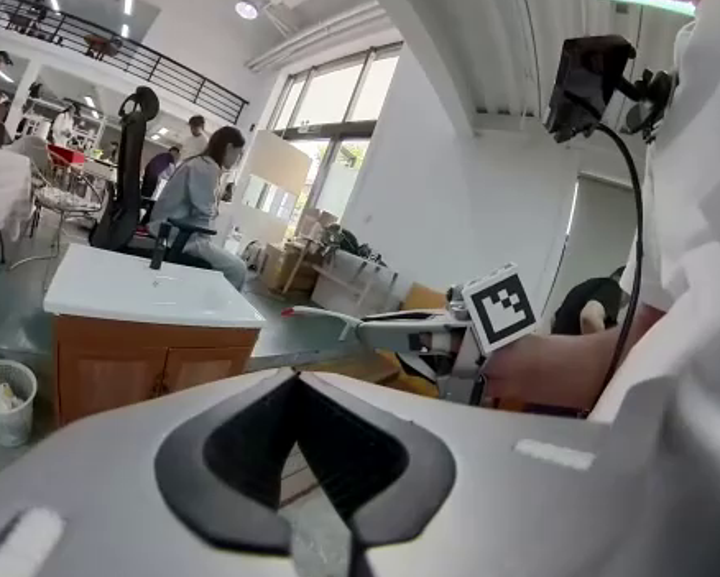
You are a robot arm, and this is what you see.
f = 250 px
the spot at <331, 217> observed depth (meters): 3.2
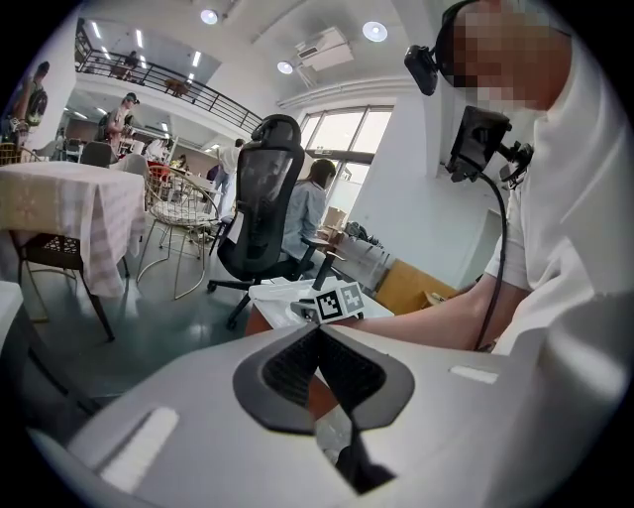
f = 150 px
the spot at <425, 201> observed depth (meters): 2.3
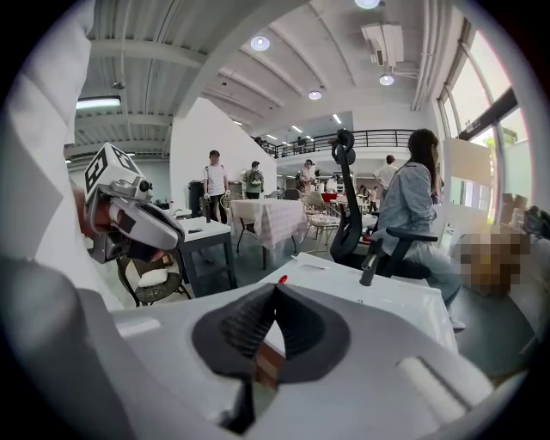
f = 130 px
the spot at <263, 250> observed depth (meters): 1.3
